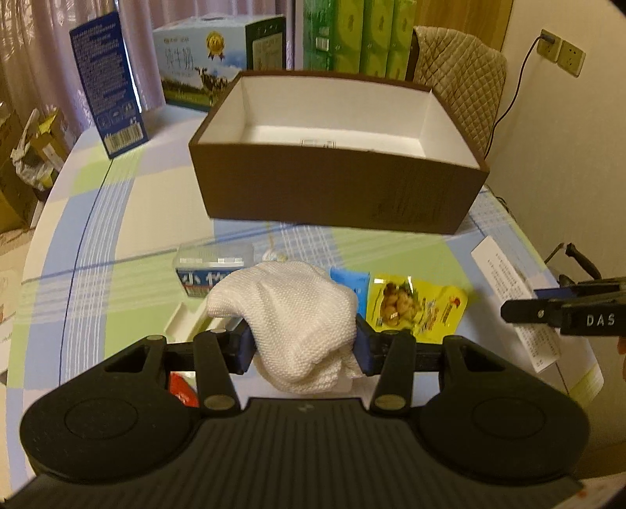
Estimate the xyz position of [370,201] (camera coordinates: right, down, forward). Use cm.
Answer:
(7.6, -5.5, 33.6)

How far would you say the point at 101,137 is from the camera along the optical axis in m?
0.421

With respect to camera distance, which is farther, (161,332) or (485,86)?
(485,86)

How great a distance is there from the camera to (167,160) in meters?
0.460

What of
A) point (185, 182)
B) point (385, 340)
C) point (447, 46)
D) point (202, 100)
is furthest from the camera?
point (447, 46)

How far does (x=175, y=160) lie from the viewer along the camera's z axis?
0.459m

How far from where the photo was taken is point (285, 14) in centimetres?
107.9

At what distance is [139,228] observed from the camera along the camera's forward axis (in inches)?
14.44

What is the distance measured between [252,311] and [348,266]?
23.0 centimetres

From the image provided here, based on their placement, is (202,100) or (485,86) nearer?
(202,100)

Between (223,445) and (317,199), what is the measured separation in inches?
12.19

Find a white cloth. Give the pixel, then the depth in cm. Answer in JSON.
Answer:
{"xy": [290, 313], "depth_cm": 12.8}

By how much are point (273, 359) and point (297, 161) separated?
0.736ft

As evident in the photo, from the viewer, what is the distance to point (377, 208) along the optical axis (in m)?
0.344

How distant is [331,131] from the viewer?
0.516 meters

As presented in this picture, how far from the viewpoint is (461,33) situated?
572 millimetres

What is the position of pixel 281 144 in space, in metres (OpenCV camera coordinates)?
(-0.024, -0.105, 0.281)

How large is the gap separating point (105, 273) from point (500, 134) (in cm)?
116.0
